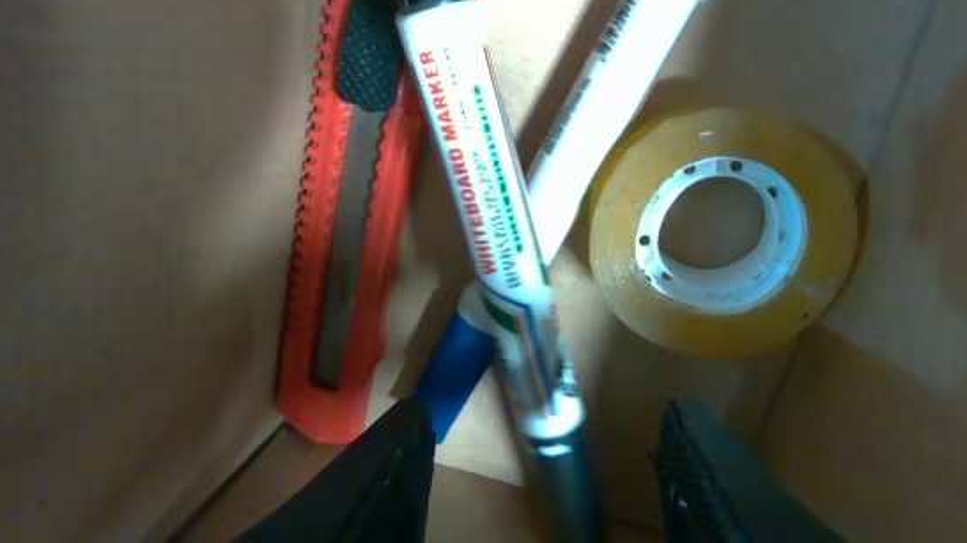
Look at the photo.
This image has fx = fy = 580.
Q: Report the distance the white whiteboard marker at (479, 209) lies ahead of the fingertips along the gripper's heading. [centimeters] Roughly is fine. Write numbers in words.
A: three centimetres
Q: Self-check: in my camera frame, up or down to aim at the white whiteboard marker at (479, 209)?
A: up
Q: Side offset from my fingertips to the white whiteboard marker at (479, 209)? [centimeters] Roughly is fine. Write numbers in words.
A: one centimetre left
